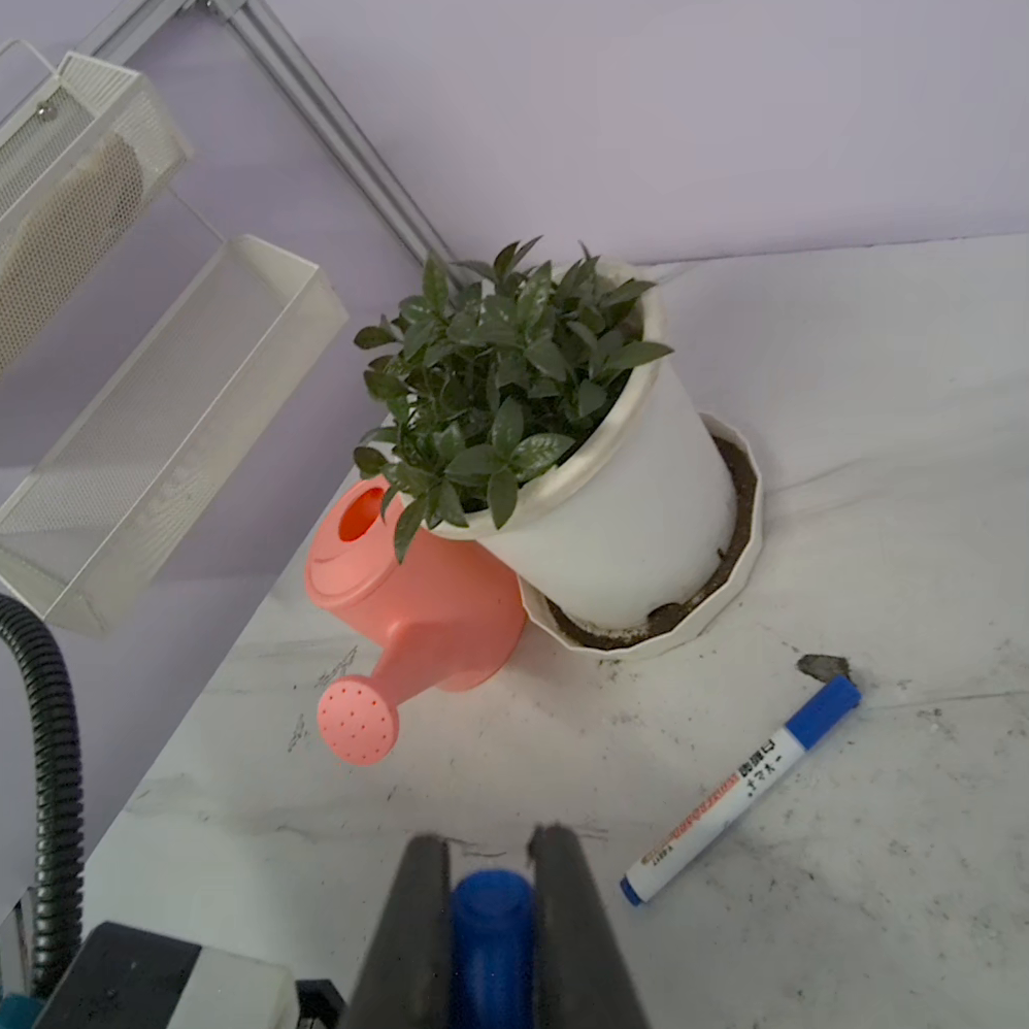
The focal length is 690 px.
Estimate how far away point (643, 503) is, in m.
0.34
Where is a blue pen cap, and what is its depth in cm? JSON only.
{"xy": [490, 944], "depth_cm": 7.8}
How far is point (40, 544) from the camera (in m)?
0.58
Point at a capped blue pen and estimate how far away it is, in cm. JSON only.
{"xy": [738, 792], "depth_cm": 31.2}
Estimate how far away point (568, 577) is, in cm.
36.4
